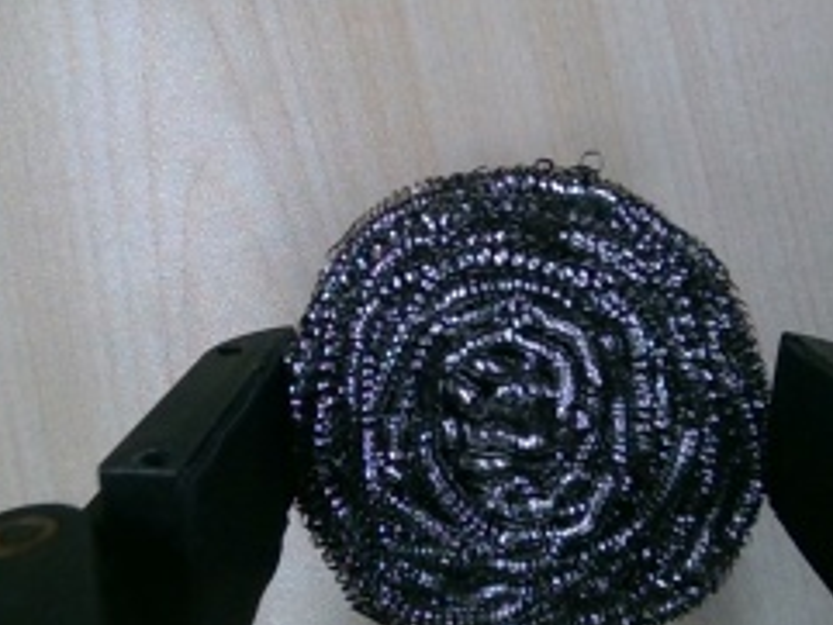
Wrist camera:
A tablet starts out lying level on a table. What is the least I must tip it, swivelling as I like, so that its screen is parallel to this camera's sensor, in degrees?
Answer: approx. 4 degrees
